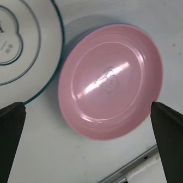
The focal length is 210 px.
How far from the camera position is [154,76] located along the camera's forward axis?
39.3cm

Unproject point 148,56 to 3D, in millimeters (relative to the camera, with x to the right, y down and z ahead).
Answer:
(102, -63, 377)

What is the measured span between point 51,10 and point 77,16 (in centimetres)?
4.0

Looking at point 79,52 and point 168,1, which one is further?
point 168,1

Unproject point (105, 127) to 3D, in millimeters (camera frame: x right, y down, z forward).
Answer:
(26, 65, 392)

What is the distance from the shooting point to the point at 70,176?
1.395 ft

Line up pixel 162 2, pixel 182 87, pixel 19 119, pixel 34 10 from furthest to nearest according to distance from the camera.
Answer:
pixel 182 87
pixel 162 2
pixel 34 10
pixel 19 119

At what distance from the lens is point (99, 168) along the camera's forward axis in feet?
1.475

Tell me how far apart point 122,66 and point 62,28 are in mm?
124

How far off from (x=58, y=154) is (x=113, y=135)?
10.8cm

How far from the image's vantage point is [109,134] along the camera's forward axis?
38.6 centimetres

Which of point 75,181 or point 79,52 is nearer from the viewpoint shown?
point 79,52

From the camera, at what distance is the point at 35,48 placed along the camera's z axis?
31.1 cm

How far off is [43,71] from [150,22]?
20.5 cm

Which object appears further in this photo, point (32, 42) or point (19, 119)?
point (32, 42)

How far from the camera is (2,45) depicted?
0.954 ft

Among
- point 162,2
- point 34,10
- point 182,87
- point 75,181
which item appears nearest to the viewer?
point 34,10

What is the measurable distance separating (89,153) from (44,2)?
0.286 m

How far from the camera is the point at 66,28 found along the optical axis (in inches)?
12.57

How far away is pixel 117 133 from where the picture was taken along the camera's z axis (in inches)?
15.38

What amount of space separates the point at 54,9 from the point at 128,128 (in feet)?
0.793

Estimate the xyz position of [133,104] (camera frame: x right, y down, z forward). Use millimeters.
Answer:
(79, 24, 407)

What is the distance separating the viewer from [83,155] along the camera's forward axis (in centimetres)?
41.9
